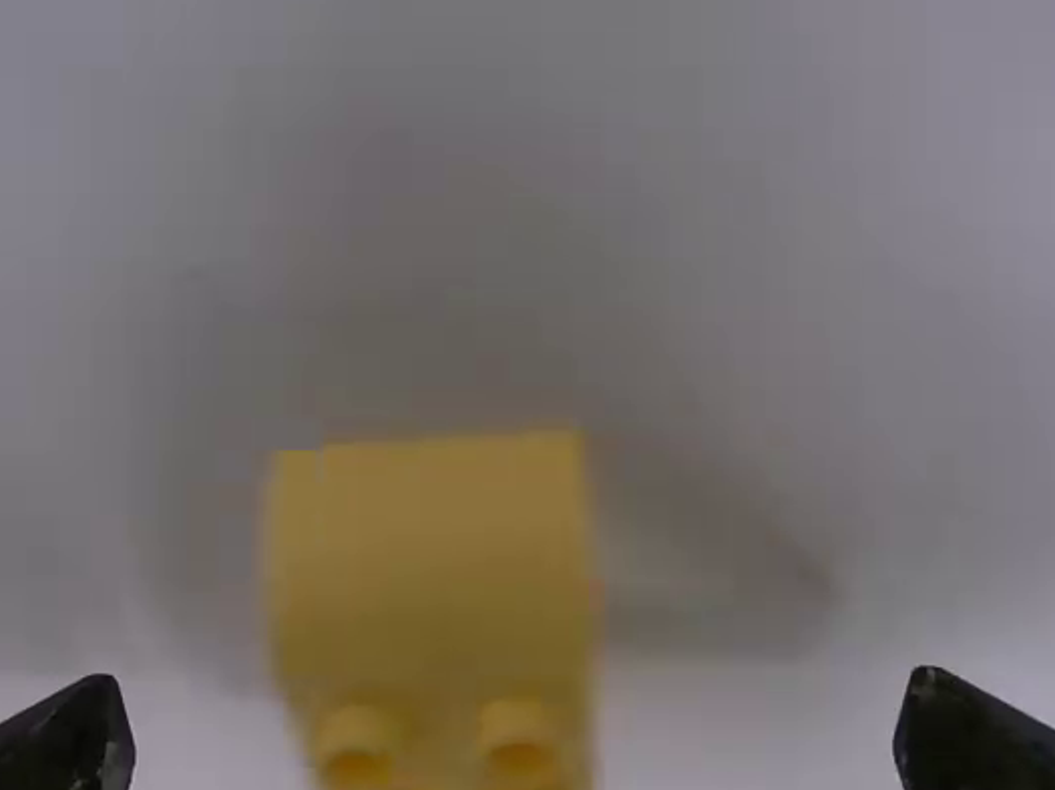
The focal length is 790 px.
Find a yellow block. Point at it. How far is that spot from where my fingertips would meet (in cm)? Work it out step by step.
Where the fingertips would meet: pixel (516, 716), depth ≈ 9.5 cm
Yellow block: pixel (435, 604), depth ≈ 7.8 cm
Ahead = object depth − fingertip depth = 7.8 − 9.5 = -1.7 cm
Right of the fingertips ≈ -0.8 cm
Down from the fingertips ≈ -1.7 cm
Straight-line distance = √(ahead² + right² + down²) = √((-1.7)² + (-0.8)² + (-1.7)²) = 2.5 cm
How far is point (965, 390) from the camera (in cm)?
8.4
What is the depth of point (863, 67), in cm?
6.6
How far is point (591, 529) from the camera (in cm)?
9.4
